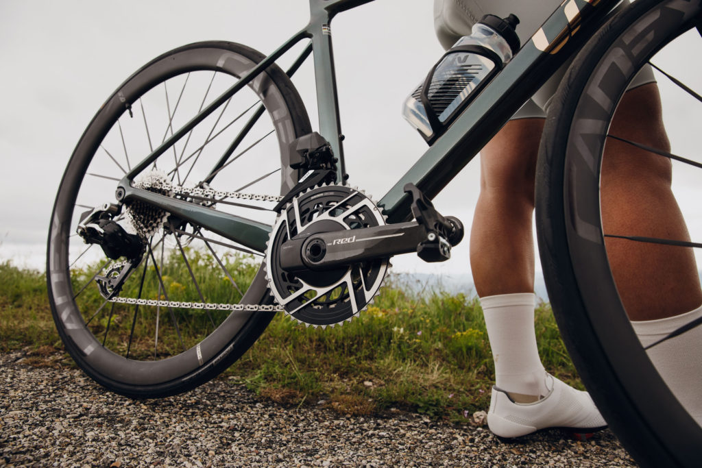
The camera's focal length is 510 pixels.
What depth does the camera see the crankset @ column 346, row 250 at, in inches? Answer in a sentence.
The crankset @ column 346, row 250 is at a depth of 28.6 inches.
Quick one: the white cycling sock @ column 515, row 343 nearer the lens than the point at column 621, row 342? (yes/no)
no
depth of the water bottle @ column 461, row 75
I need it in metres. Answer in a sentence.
In this image, the depth of the water bottle @ column 461, row 75 is roughly 0.730 metres.
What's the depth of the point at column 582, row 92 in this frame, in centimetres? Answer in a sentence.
The camera is separated from the point at column 582, row 92 by 56.7 centimetres.
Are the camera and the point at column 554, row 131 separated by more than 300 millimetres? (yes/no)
yes
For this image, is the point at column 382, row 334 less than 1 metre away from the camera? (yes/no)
no
